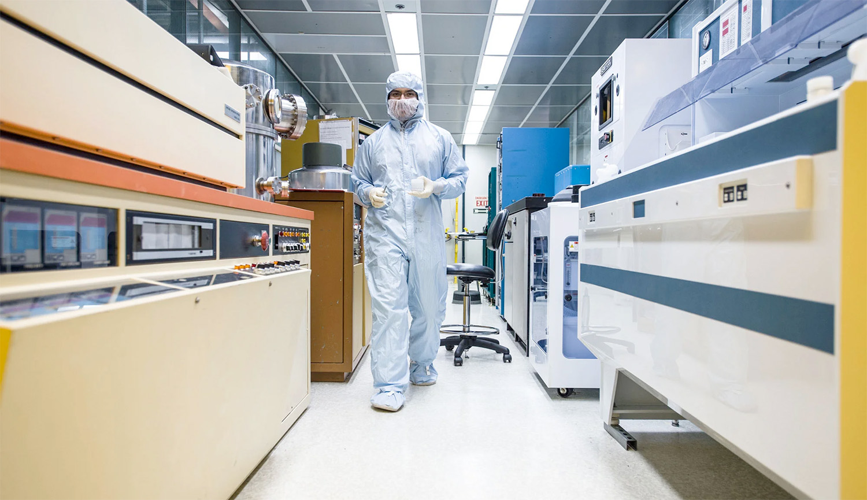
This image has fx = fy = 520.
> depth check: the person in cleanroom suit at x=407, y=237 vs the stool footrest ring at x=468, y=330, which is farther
Probably the stool footrest ring.
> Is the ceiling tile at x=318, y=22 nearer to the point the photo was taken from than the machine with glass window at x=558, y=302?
No.
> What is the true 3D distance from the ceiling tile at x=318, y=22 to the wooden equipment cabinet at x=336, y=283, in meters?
That's roughly 2.932 meters.
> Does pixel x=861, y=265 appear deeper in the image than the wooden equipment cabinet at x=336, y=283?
No.
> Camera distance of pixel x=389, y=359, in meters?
The depth is 2.547 meters.
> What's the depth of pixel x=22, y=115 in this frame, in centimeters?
Looks like 112.2 centimeters.
